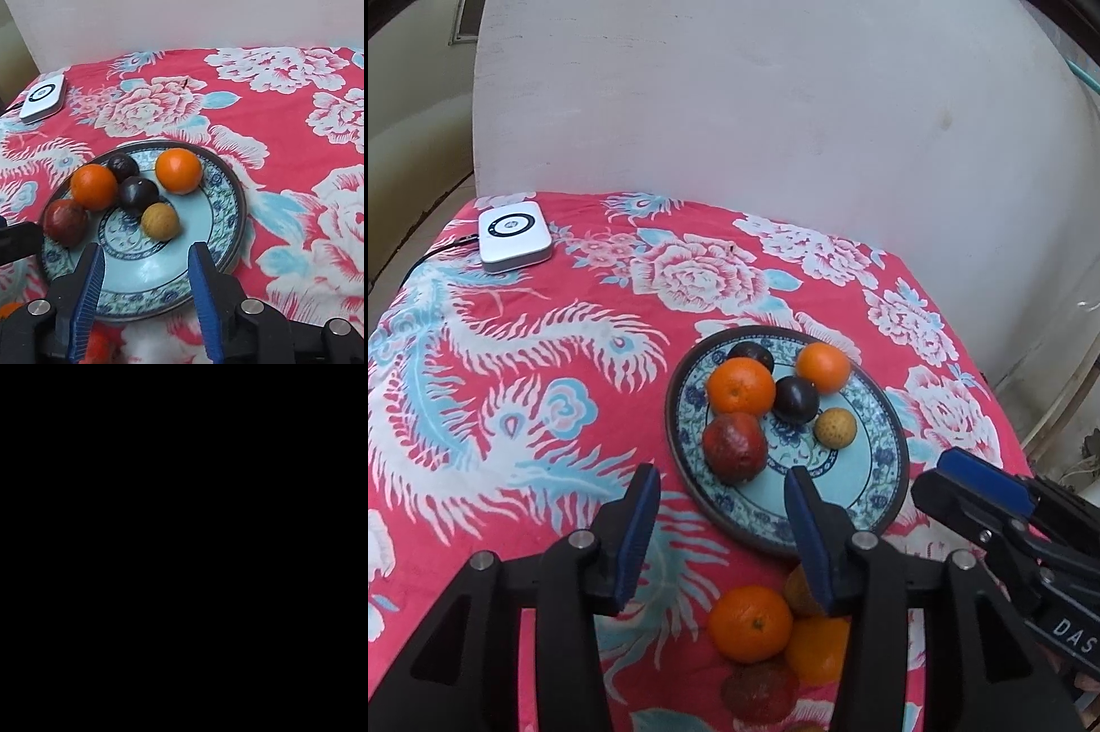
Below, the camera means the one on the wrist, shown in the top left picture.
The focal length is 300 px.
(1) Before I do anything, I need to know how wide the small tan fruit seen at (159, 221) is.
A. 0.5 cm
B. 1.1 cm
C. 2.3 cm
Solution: C. 2.3 cm
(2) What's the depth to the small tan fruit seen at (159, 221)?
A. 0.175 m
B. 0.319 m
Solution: A. 0.175 m
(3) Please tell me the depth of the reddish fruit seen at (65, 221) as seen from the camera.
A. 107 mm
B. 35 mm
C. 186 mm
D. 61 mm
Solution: C. 186 mm
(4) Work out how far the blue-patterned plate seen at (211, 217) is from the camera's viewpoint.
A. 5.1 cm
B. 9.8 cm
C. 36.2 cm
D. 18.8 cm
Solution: D. 18.8 cm
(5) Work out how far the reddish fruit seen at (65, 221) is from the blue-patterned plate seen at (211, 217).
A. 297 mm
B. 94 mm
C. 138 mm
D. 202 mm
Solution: B. 94 mm
